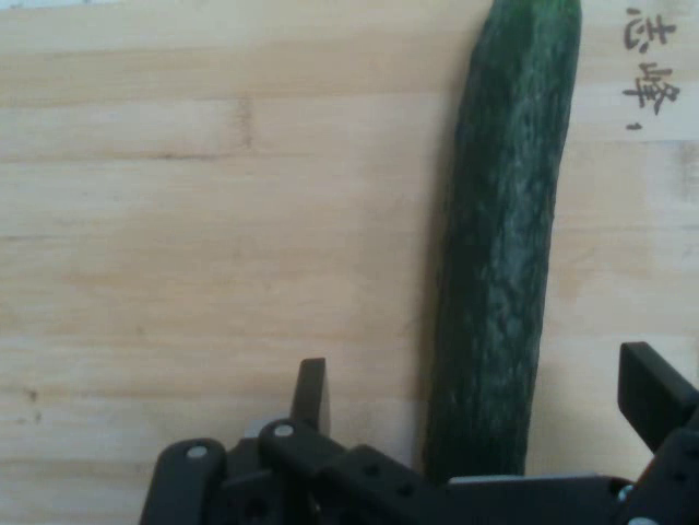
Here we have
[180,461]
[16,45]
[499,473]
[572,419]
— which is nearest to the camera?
[180,461]

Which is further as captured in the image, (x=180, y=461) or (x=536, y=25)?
(x=536, y=25)

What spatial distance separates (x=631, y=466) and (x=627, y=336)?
0.152 feet

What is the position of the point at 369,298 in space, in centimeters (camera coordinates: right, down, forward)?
(0.8, 1.4, 25.7)

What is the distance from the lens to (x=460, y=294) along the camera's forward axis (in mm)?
222

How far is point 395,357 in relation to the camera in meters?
0.253

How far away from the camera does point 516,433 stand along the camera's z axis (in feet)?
0.699

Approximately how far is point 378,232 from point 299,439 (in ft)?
0.474

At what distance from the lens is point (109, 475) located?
0.256 meters

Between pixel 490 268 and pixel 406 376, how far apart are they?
0.059m

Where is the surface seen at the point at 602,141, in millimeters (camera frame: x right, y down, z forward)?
(97, -46, 256)

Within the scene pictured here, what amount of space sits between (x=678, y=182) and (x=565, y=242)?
0.048m

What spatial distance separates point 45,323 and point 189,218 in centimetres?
7.1

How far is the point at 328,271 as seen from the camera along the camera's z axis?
260 mm

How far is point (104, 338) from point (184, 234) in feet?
0.169

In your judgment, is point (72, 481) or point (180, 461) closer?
point (180, 461)

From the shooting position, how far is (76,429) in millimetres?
260

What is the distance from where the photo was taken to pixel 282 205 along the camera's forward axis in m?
0.265

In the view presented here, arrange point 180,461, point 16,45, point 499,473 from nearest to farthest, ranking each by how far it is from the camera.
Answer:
point 180,461 < point 499,473 < point 16,45

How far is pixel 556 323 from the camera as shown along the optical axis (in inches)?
9.77

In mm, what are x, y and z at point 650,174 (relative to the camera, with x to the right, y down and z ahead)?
(114, -33, 253)

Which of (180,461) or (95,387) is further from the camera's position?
(95,387)

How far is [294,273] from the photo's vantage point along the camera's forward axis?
26.1 centimetres
